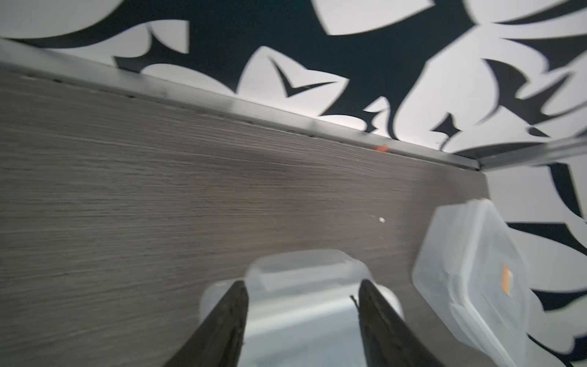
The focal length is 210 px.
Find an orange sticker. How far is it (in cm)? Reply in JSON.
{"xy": [506, 273], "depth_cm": 32.0}
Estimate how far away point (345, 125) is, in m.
0.349
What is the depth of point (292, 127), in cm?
29.2
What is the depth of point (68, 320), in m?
0.153
